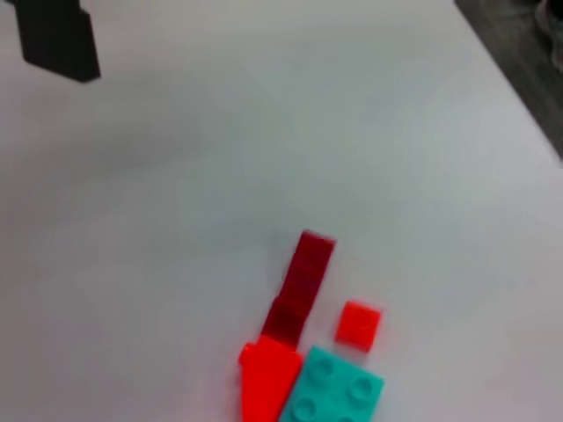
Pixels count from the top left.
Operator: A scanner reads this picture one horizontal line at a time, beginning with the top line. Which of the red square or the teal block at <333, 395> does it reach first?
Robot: The red square.
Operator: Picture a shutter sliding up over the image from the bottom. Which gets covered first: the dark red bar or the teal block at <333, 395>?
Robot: The teal block.
